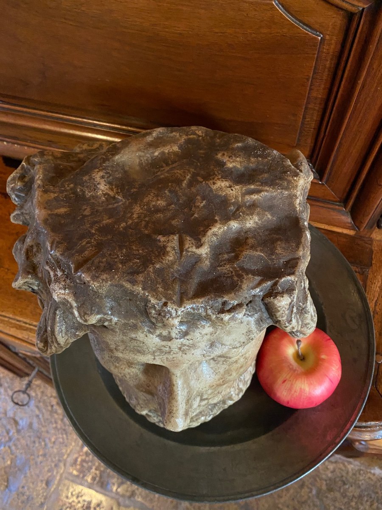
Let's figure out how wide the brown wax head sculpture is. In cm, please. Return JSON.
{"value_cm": 23.1}
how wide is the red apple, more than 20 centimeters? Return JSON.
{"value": false}
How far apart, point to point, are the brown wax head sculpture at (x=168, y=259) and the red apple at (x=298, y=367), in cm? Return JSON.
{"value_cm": 21.6}
